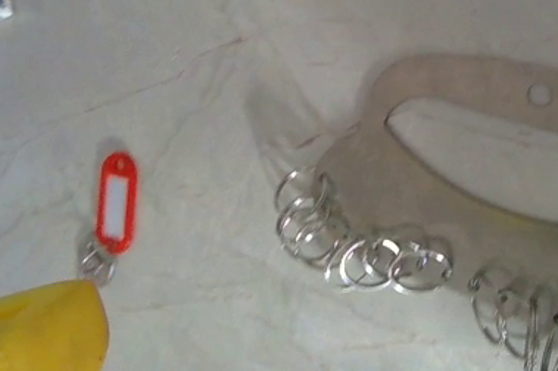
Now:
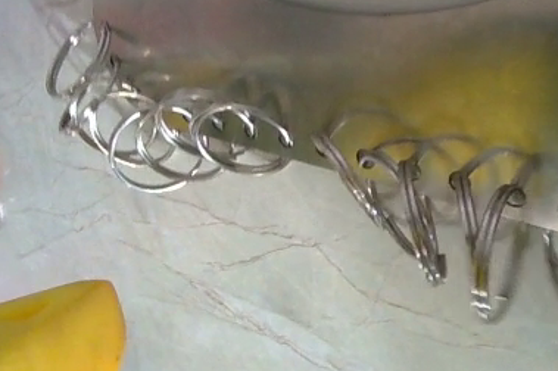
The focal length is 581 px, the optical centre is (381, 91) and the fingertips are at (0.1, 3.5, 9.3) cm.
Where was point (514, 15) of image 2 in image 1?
out of view
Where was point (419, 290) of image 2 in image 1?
out of view
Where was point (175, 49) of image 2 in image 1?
[379, 202]
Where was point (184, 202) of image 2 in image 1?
[331, 298]
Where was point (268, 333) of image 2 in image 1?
out of view
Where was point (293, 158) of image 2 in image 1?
[443, 286]
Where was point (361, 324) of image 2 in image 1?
out of view
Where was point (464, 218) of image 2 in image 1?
out of view
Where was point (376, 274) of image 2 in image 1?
[473, 370]
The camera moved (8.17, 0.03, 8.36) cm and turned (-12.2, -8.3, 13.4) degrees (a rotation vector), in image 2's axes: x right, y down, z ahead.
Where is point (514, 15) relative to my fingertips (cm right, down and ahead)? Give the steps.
Same point in image 1: out of view, so can't triangulate
Estimated depth ≈ 9.3 cm
Right of the camera = (x - centre x) · depth / focal length = (514 - 381) · 9.3 / 581 = 2.1 cm
Down from the camera = (y - centre y) · depth / focal length = (15 - 91) · 9.3 / 581 = -1.2 cm
Offset = (right, down, depth) - fingertips = (2.1, -1.2, 9.3) - (0.1, 3.5, 9.3) = (2.0, -4.7, 0.0) cm
Between the fingers? no
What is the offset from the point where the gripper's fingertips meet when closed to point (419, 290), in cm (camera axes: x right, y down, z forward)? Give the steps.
Same point in image 1: out of view, so can't triangulate
Estimated depth ≈ 12.2 cm
Right of the camera = (x - centre x) · depth / focal length = (419 - 381) · 12.2 / 581 = 0.8 cm
Down from the camera = (y - centre y) · depth / focal length = (290 - 91) · 12.2 / 581 = 4.2 cm
Offset = (right, down, depth) - fingertips = (0.8, 4.2, 12.2) - (0.1, 3.5, 9.3) = (0.7, 0.7, 2.9) cm
Between the fingers? no
